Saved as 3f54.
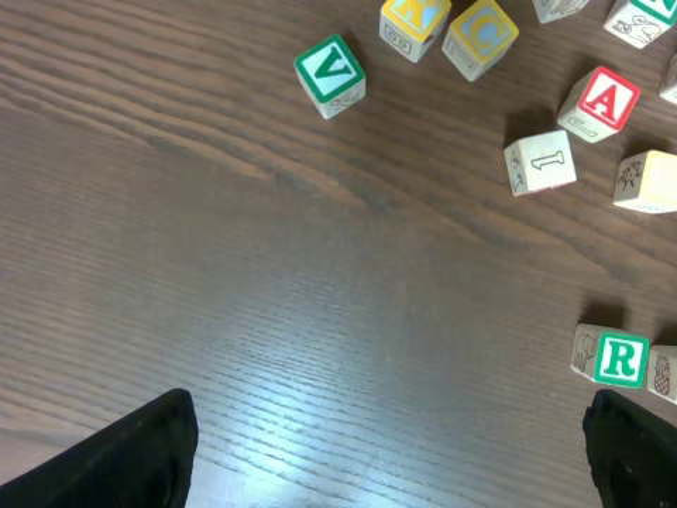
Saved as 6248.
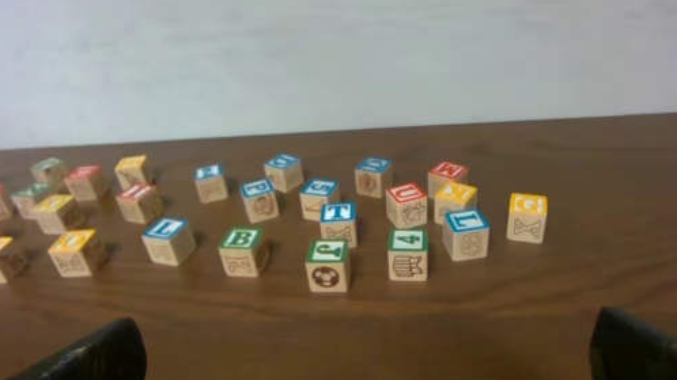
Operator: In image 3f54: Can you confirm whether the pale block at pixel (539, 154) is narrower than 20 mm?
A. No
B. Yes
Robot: A
